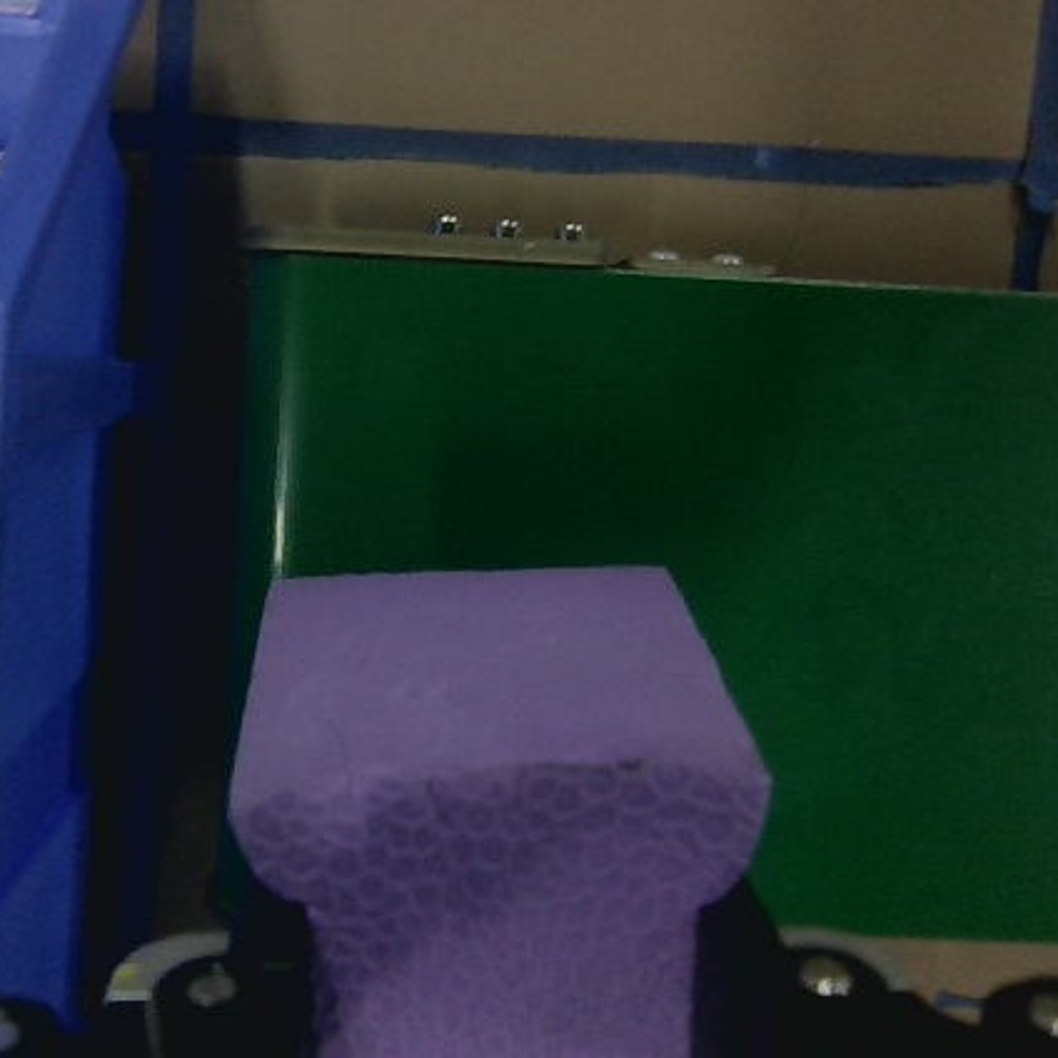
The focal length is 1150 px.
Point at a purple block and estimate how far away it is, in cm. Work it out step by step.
Pixel: (502, 784)
Edge pixels: (230, 813), (762, 813)
Size in the image = 762 - 230 = 532 px
Real size ≈ 6.0 cm
Distance = focal length * real size / size in the image = 1150 * 6.0 / 532 = 13.0 cm
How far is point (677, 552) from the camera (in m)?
0.235
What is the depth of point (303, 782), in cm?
13.0
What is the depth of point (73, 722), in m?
0.274
